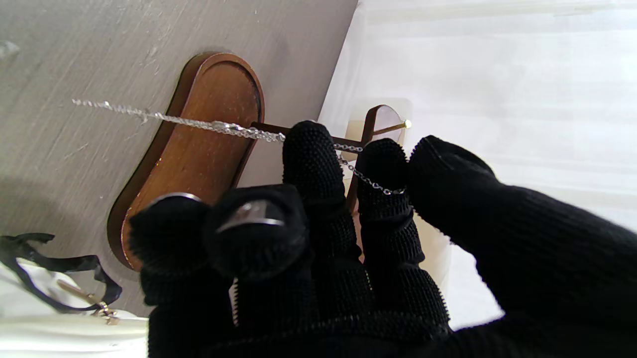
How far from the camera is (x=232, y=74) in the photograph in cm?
30.3

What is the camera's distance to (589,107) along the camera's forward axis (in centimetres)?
44.3

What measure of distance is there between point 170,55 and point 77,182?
126 millimetres

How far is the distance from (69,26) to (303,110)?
1.273ft

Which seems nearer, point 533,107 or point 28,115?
point 28,115

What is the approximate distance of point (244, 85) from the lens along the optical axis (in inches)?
12.83

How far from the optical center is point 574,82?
0.463 metres

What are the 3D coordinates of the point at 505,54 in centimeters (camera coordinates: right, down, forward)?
(34.5, -23.2, 51.5)

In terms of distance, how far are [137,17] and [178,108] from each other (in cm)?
7.3

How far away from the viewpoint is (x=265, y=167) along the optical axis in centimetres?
43.7

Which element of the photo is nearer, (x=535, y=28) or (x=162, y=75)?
(x=162, y=75)

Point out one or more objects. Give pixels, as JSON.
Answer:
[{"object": "chain", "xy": [199, 123]}]

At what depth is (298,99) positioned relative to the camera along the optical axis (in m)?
0.504

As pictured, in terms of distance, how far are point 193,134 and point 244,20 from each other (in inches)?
6.13

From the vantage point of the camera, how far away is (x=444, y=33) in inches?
22.47

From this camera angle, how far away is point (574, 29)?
48.9 cm

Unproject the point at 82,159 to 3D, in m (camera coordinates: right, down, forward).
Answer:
(-0.170, -0.012, 0.188)

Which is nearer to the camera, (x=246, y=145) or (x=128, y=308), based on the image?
(x=128, y=308)
